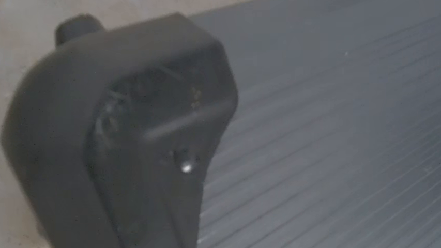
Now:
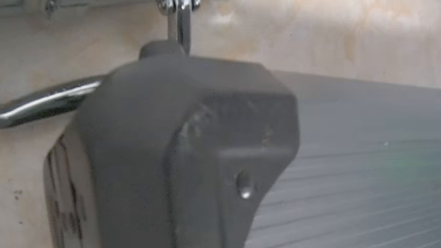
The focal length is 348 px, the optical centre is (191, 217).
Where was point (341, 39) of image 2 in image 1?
out of view
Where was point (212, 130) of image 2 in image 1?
moved
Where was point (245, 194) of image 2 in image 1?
moved
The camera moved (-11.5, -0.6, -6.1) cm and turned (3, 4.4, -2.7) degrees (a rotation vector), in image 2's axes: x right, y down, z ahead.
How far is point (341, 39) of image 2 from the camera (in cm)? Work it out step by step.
In image 1: out of view, so can't triangulate
Depth by eye ≈ 24.5 cm
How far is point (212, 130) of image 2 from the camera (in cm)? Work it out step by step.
In image 1: it moved, so can't triangulate
Depth by eye ≈ 7.1 cm
